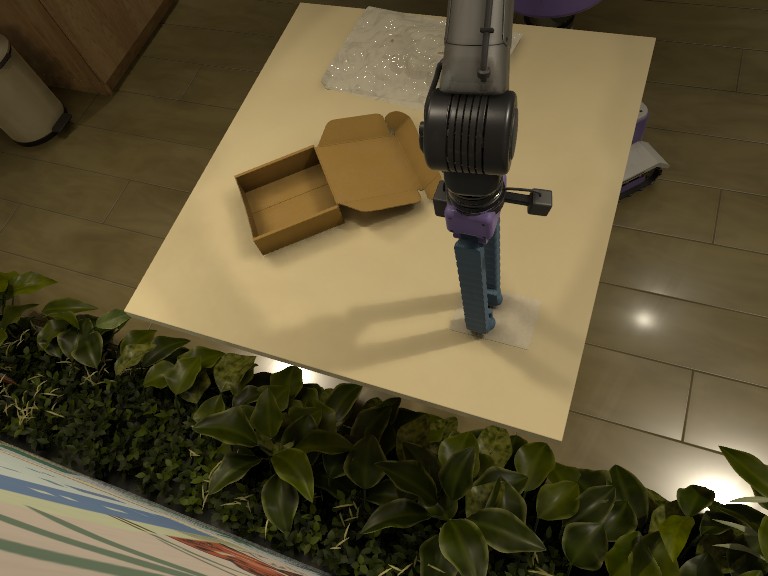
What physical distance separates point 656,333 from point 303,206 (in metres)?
1.10

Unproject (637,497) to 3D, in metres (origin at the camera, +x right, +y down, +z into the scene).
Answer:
(0.563, 0.465, 1.366)

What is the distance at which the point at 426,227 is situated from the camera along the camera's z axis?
43.66 inches

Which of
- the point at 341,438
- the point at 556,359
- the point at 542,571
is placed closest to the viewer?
the point at 556,359

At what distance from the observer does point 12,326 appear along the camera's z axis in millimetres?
1908

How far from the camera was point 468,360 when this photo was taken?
0.98 meters

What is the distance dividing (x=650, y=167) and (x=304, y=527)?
1.38 m

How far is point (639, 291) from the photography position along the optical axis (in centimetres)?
177.9

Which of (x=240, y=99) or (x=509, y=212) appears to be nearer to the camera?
(x=509, y=212)

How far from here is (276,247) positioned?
1.13 metres

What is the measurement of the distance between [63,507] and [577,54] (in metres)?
1.17

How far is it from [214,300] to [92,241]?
1347 mm

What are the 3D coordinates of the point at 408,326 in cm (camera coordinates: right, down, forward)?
(4.1, 6.4, 102.5)

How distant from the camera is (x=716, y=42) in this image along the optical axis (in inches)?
84.89

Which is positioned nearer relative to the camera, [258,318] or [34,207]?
[258,318]

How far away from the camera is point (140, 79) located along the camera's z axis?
2.59 meters

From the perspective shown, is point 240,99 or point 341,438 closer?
point 341,438

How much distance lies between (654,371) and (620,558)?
61.2cm

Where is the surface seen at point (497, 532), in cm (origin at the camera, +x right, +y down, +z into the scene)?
(22.8, 49.1, 123.7)

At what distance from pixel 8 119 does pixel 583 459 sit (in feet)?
7.80

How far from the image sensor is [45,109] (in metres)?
2.44

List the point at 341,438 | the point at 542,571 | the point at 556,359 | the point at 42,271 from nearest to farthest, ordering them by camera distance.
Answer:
the point at 556,359 < the point at 542,571 < the point at 341,438 < the point at 42,271

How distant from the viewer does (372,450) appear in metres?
1.38
